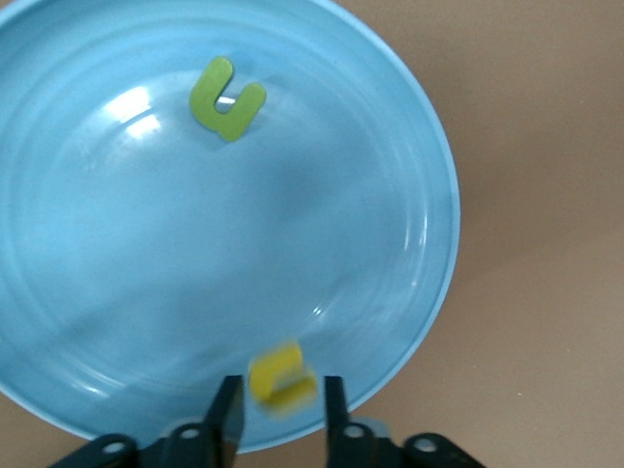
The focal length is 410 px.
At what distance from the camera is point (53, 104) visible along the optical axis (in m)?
0.141

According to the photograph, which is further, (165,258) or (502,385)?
(502,385)

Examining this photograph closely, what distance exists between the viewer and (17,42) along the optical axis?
12.7 cm

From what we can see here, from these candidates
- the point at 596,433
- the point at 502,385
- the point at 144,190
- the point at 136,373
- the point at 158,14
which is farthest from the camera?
the point at 596,433

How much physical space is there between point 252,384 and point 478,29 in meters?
0.165

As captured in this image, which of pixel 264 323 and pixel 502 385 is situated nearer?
pixel 264 323

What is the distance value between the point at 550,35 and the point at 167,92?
159 mm

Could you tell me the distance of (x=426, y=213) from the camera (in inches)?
6.78

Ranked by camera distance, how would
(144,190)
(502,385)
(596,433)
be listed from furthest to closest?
(596,433) → (502,385) → (144,190)

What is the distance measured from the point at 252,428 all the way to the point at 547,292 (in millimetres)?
170

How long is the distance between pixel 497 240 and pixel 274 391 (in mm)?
136

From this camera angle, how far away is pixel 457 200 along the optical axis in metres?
0.162

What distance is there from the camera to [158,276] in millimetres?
171

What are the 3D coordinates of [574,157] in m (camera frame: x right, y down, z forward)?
(0.126, -0.037, 0.198)

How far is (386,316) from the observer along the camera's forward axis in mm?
189

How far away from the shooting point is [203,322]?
18.1cm

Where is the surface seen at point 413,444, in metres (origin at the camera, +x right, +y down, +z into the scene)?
(0.027, 0.056, 0.108)

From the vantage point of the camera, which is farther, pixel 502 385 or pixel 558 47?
pixel 502 385

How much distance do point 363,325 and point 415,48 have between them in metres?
0.122

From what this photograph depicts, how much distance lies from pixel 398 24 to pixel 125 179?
12.2 cm

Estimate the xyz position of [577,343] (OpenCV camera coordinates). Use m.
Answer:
(0.157, 0.065, 0.240)

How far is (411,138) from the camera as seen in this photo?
0.525 ft

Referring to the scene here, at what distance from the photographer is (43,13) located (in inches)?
4.87
